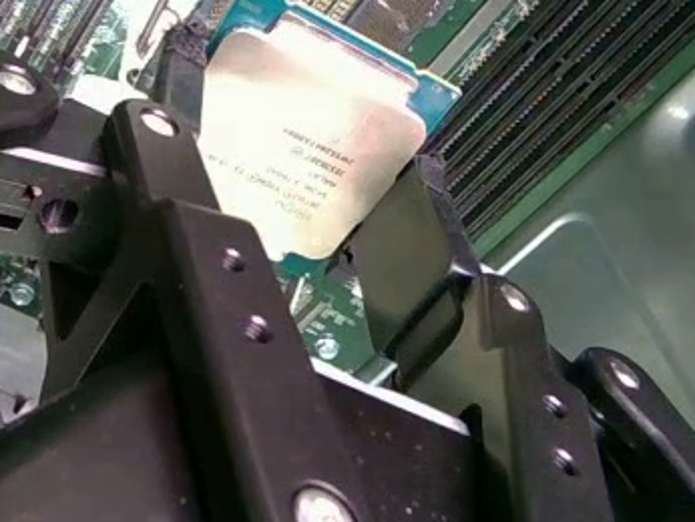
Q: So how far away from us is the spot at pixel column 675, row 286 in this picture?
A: Depth: 19.7 cm.
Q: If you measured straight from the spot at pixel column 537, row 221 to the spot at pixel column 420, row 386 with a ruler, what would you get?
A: 13.1 cm
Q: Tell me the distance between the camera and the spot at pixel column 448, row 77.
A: Its depth is about 20.9 cm.
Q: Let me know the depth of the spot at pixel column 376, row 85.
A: Estimated at 14.3 cm.
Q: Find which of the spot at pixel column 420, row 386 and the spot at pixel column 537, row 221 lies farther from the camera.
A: The spot at pixel column 537, row 221 is more distant.
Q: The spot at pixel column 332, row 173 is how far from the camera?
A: That's 15.1 cm.
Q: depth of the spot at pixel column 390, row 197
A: Around 15.4 cm.
